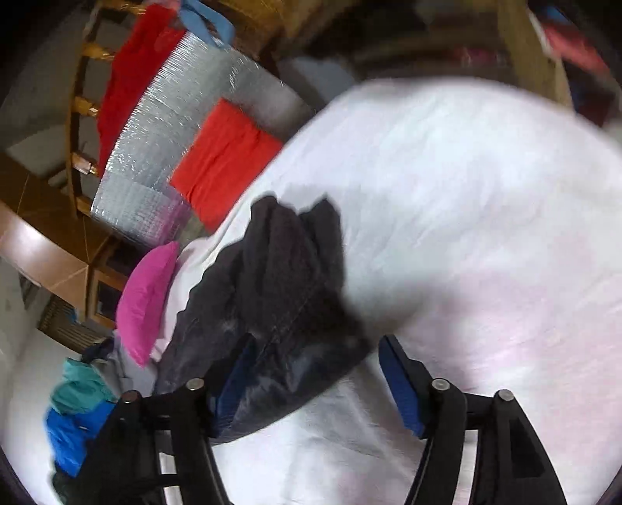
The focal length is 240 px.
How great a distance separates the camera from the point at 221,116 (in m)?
0.688

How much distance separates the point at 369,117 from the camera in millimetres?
334

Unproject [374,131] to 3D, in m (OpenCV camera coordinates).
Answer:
(0.088, -0.209, 0.300)

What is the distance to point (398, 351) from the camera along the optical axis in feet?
0.307

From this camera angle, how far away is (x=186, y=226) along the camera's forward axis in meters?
1.010

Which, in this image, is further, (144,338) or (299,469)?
(144,338)

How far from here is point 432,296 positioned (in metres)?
0.153

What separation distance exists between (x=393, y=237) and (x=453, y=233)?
2.20 inches

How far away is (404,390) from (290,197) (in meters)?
0.374

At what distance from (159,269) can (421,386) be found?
2.372 ft

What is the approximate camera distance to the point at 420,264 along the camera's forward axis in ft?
0.560

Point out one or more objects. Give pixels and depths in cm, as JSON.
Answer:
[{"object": "silver foil mat", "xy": [163, 128], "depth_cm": 67.7}, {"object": "folded red garment", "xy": [226, 159], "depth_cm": 71.0}]

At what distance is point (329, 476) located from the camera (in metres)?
0.132

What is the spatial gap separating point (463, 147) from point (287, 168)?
0.391 metres

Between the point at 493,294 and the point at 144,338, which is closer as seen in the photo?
the point at 493,294

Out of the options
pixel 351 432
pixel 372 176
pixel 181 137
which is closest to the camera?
pixel 351 432

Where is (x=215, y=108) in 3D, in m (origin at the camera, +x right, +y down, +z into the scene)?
(-0.378, -0.624, 0.687)

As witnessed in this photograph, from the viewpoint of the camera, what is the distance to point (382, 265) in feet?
0.648
